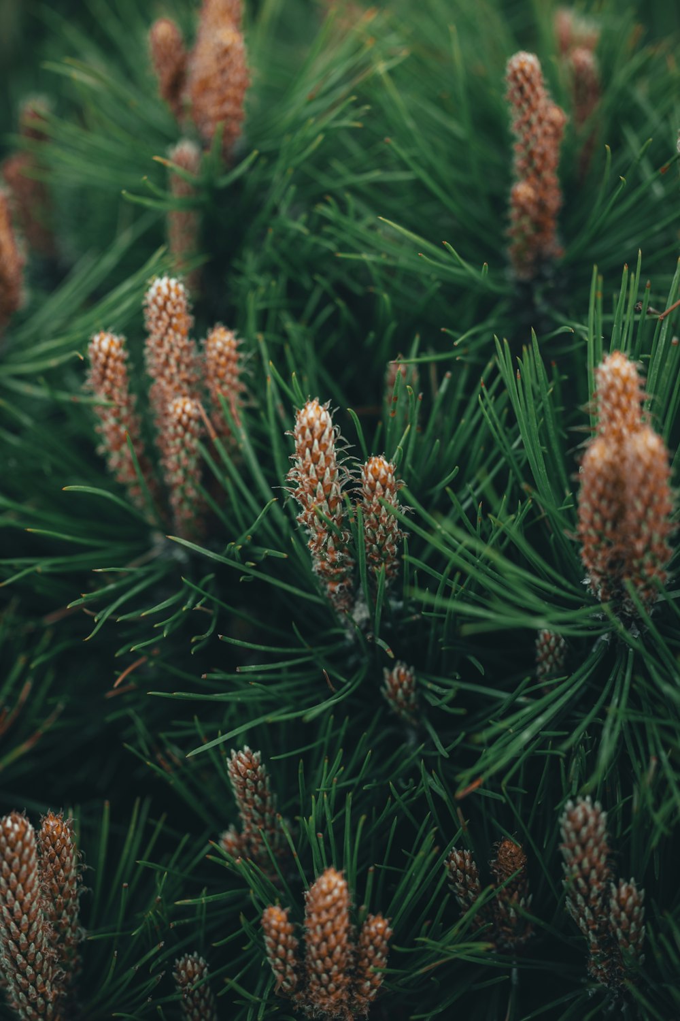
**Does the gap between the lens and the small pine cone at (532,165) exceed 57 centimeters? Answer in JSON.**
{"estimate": false}

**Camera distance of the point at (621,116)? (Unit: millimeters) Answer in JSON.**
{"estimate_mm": 385}

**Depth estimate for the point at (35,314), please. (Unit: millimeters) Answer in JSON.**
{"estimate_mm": 398}

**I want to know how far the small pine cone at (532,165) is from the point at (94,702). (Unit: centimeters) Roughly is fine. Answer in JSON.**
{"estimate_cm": 19}

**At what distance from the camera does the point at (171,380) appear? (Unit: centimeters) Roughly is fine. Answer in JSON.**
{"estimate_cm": 32}

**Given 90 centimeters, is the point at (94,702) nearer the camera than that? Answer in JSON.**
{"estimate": true}

